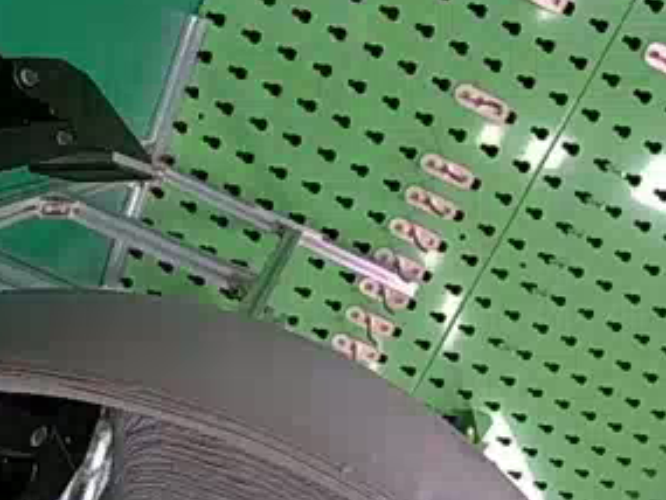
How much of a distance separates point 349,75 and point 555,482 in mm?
718

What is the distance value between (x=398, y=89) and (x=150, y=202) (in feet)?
1.215

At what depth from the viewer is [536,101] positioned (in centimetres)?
65.4

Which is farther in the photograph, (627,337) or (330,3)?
(627,337)

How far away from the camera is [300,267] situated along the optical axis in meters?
0.734

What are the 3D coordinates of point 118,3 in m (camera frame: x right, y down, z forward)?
(-0.198, -0.228, 0.473)

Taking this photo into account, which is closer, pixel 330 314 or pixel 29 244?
pixel 29 244

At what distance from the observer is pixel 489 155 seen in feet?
2.222

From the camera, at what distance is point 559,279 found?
28.26 inches

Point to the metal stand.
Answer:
[274,274]

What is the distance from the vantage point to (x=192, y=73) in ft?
2.194

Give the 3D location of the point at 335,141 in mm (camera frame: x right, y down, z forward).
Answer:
(4, -147, 683)

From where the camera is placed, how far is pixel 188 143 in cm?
69.5

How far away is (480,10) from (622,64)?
198 mm

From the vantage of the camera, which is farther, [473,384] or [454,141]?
[473,384]

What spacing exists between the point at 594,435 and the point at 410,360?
0.328 meters

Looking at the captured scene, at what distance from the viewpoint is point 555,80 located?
0.646m

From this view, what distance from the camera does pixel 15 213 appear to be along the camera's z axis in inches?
18.14
